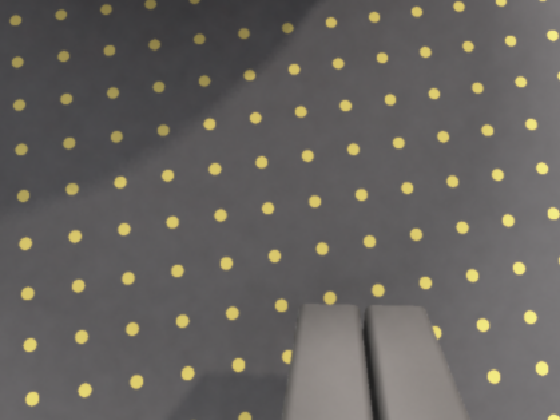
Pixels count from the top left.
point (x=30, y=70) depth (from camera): 11.4 cm
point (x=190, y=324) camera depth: 10.7 cm
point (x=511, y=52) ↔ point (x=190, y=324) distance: 8.2 cm
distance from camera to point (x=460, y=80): 11.3 cm
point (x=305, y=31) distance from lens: 11.5 cm
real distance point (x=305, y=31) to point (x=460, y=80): 3.3 cm
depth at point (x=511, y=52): 11.4 cm
